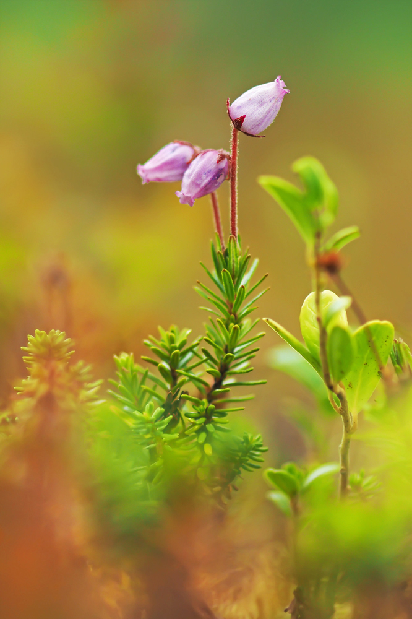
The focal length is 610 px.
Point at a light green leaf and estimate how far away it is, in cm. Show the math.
Position in the image: (367, 362)
Opposite edges: (352, 414), (380, 321)
Span in the image = √((380 - 352)² + (414 - 321)²) = 97 px
Physical span ≈ 1.2 cm
Distance from the camera = focal length · physical span / span in the image = 610 · 1.2 / 97 = 7.5 cm
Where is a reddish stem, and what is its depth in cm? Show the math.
Position in the image: (234, 183)
Opposite edges: (234, 126), (236, 240)
Span in the image = √((236 - 234)² + (240 - 126)²) = 114 px
Physical span ≈ 1.7 cm
Distance from the camera = focal length · physical span / span in the image = 610 · 1.7 / 114 = 9.1 cm
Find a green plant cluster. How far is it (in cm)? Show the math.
Position in the image: (197, 387)
Opposite edges: (153, 495), (232, 237)
Span in the image = √((232 - 153)² + (495 - 237)²) = 270 px
Physical span ≈ 3.8 cm
Distance from the camera = focal length · physical span / span in the image = 610 · 3.8 / 270 = 8.6 cm
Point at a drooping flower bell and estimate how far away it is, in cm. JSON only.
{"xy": [257, 107], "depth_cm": 9.3}
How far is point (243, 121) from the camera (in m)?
0.093
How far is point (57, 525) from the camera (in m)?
0.071
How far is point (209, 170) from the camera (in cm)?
9.2
